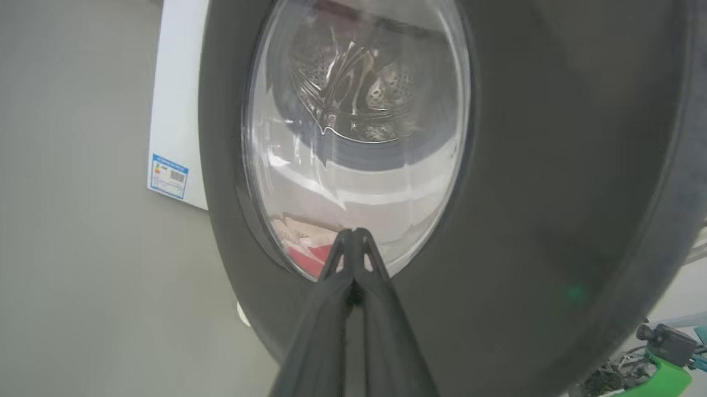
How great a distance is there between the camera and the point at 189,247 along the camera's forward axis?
2.044 ft

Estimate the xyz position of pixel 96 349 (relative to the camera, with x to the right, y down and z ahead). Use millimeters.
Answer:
(-431, 267, 428)

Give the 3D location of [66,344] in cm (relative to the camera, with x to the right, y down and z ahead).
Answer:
(-46.8, 25.3, 41.0)

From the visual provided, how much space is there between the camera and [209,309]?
558 millimetres

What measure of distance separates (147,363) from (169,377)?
46 mm

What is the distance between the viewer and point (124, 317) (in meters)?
0.477

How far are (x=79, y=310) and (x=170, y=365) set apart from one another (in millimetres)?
188

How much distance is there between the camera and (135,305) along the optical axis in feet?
1.634

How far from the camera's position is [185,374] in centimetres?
46.7

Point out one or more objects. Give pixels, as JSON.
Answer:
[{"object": "blue-and-white sticker", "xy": [168, 176]}, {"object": "door", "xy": [525, 165]}]

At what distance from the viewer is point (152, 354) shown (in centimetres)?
46.2

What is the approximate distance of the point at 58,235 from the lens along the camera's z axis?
0.503 metres

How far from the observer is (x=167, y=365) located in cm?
46.2
